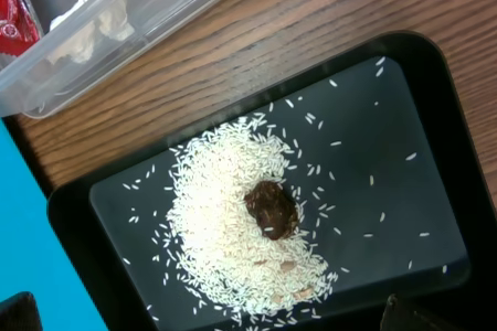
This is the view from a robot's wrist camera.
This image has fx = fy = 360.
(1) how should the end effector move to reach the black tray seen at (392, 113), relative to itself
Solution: 11.4 cm to the right; 1.7 cm up; 15.0 cm forward
